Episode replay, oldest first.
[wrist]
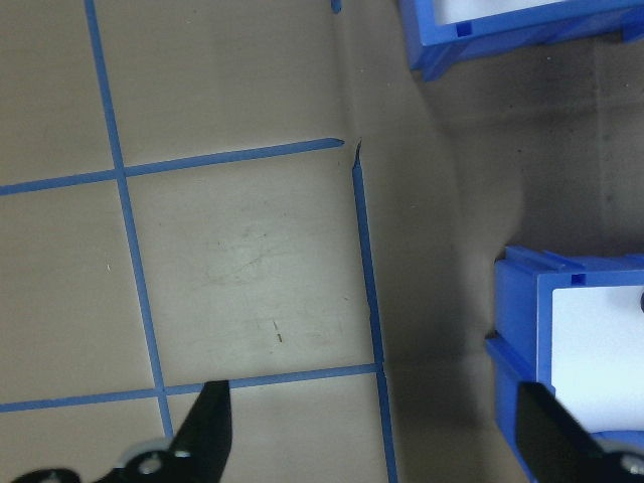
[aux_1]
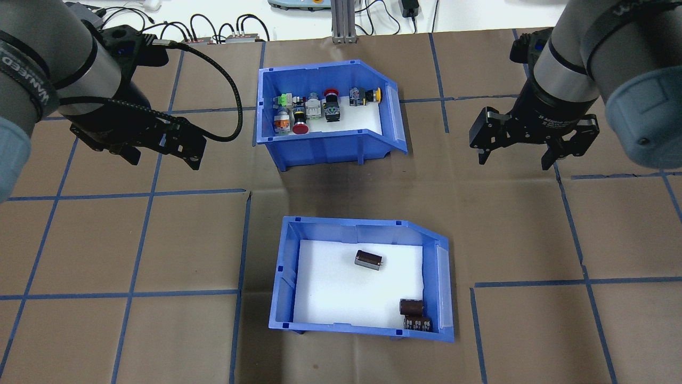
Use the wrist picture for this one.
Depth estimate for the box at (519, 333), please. I'd estimate 41.4 cm.
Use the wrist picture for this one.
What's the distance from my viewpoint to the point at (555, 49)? That's 43.9 cm.
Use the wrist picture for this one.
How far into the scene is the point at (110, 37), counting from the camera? Roughly 45.8 cm from the viewpoint.
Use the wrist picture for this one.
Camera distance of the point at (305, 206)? Estimated at 47.2 cm.
